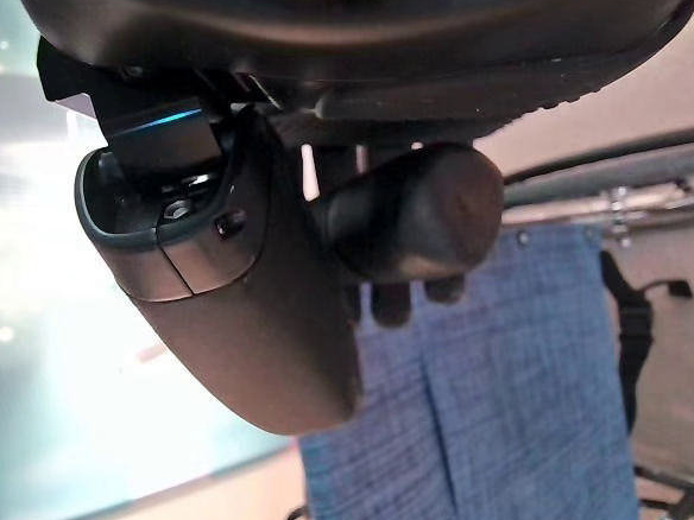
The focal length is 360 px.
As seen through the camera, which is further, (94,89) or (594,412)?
(594,412)

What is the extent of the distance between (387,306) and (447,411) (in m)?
0.199

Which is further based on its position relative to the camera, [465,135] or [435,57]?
[465,135]

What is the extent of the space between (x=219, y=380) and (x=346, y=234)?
0.044 m

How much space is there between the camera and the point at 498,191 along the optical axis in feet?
0.270

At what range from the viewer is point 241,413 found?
0.087 meters

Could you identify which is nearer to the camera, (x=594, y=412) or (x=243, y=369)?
(x=243, y=369)

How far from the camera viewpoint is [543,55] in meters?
0.046

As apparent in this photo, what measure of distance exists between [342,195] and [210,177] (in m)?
0.037

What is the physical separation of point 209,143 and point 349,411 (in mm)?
75

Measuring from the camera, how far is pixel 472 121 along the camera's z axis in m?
0.078

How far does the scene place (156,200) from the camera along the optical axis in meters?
0.060

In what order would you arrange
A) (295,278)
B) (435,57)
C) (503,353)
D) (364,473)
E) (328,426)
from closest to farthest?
(435,57) < (295,278) < (328,426) < (364,473) < (503,353)

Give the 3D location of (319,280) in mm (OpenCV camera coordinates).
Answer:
(-6, 4, 75)

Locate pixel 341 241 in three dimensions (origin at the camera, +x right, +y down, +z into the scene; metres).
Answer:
(-0.001, -0.005, 0.091)

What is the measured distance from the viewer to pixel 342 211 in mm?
90

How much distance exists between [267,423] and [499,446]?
290 mm

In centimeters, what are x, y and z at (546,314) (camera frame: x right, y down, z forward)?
(20.5, 5.6, 37.3)

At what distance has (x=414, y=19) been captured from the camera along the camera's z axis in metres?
0.040

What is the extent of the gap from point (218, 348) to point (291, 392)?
0.022 m

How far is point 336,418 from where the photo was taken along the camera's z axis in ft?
0.311

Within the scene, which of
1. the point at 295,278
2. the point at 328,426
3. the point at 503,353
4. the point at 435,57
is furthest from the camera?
the point at 503,353

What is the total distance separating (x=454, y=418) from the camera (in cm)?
29.2
